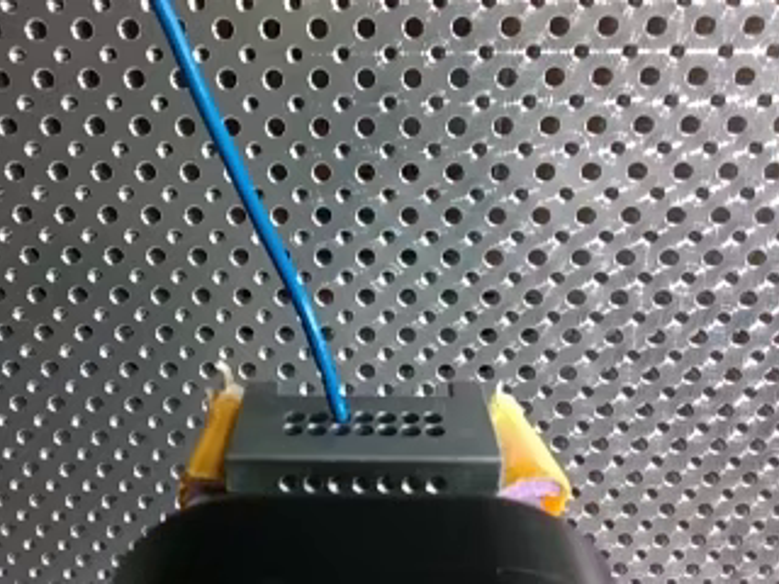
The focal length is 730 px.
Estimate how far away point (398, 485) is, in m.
0.11
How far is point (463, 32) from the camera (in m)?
0.31
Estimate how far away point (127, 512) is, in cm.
40.7
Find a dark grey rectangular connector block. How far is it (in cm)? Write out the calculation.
Pixel: (412, 446)
Endpoints: (232, 439), (495, 439)
Apparent size = 495 - 232 = 263 px
True size: about 3.9 cm
Distance from the camera = focal length * true size / apparent size = 730 * 3.9 / 263 = 10.8 cm
